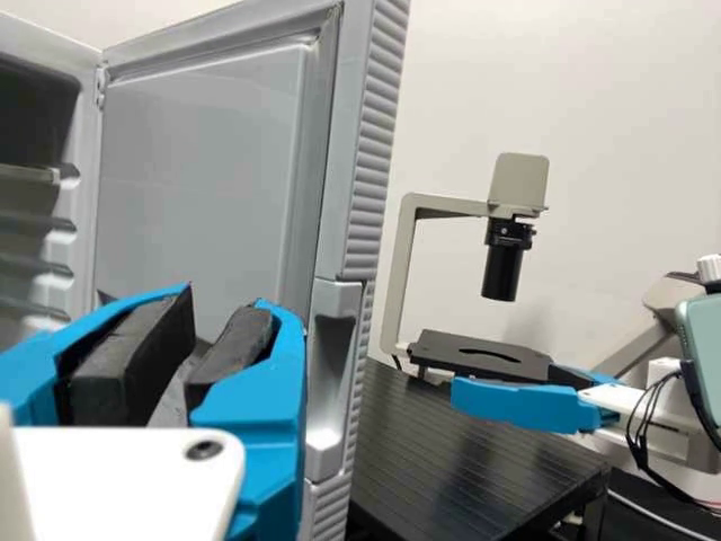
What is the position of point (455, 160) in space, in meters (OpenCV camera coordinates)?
(0.181, -0.198, 0.938)

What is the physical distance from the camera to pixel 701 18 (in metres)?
0.74

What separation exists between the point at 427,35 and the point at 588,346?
2.082 ft

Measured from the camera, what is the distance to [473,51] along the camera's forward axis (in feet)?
3.02

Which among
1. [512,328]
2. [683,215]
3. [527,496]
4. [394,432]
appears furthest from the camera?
[512,328]

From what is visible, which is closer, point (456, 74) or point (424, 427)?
point (424, 427)

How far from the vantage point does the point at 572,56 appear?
2.748ft

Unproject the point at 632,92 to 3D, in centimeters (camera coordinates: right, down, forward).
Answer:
(42.5, -27.0, 78.8)

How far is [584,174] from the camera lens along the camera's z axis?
2.702 ft

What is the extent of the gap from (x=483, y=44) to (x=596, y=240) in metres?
0.40

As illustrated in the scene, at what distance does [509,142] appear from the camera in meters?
0.89

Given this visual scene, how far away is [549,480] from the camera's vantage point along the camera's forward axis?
41.9cm

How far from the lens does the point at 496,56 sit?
35.48 inches

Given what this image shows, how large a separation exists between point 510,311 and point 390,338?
1.070ft

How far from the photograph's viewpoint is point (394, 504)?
36.3 cm

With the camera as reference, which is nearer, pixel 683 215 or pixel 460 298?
pixel 683 215

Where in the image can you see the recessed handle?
[334, 378]

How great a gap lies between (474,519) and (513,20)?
0.83 metres
